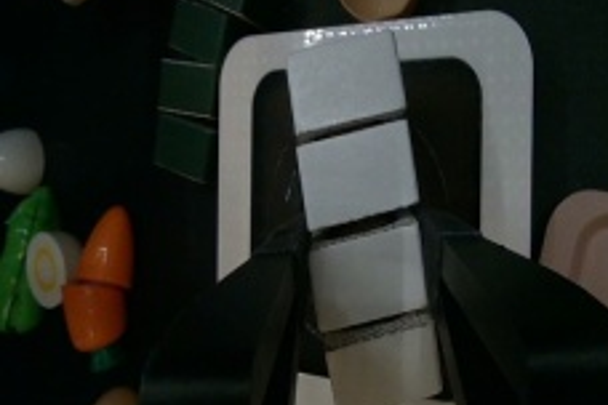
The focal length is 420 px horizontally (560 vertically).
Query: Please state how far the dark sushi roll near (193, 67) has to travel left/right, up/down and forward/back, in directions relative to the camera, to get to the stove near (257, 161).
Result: Right: 4.0 cm, then down: 4.1 cm, then back: 1.3 cm.
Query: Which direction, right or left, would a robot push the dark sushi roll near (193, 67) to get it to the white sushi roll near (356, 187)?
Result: Right.
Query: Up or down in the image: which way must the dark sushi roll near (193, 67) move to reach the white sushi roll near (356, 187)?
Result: Down.
